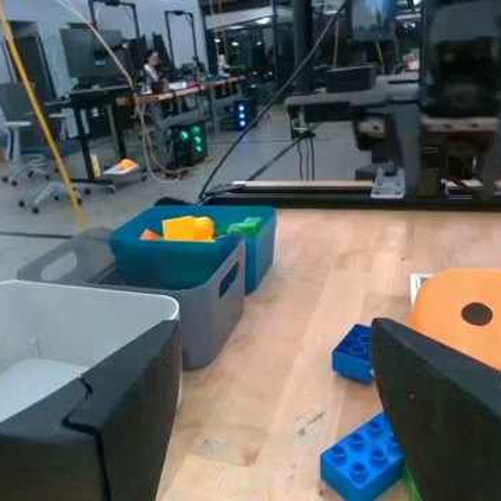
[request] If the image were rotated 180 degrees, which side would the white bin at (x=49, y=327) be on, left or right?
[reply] right
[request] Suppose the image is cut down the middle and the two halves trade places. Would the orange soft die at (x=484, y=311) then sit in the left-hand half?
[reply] yes
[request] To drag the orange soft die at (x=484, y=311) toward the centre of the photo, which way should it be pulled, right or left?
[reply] left
